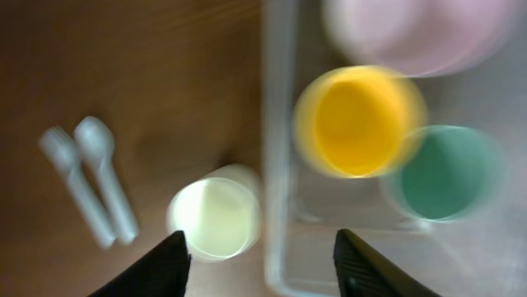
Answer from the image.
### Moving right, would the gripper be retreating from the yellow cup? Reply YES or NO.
NO

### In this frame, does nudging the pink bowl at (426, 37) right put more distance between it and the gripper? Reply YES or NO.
YES

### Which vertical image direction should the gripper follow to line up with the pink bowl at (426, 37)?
up

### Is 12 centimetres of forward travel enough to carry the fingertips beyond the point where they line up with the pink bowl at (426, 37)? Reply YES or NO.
NO

